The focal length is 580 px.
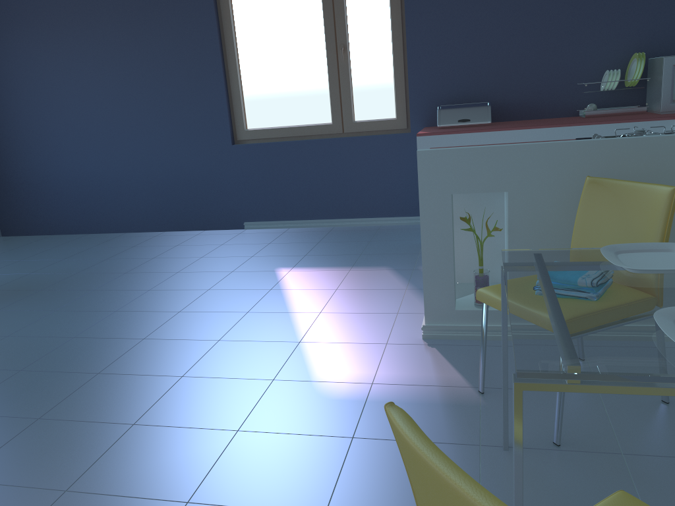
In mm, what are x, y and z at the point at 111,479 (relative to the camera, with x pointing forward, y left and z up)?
(1729, 670, -670)

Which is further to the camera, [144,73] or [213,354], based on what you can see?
[144,73]

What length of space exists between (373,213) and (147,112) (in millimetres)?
2077

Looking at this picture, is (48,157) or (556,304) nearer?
(556,304)

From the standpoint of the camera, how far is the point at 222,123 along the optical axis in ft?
15.7

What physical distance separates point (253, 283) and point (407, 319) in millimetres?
1120

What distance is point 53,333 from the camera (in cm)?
295

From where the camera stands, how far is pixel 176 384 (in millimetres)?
2289

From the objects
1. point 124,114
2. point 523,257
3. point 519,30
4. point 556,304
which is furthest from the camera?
point 124,114

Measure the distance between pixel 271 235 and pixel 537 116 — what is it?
2192 millimetres

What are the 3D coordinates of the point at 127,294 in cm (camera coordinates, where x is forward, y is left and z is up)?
(348, 125, -25)

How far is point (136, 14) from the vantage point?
4.70 meters

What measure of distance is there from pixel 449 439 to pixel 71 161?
4.58 metres

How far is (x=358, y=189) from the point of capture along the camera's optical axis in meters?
4.67

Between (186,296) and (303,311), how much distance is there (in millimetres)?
796

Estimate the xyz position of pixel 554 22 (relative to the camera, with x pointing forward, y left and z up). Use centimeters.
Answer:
(403, -149, 159)

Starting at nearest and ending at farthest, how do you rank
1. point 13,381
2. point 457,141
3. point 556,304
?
1. point 556,304
2. point 13,381
3. point 457,141

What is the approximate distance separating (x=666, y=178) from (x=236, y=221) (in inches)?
139

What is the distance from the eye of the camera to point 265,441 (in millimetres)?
1855

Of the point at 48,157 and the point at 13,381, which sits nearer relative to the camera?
the point at 13,381

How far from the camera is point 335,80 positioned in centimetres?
452

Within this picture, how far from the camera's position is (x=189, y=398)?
2170 mm

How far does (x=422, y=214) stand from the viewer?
7.79ft
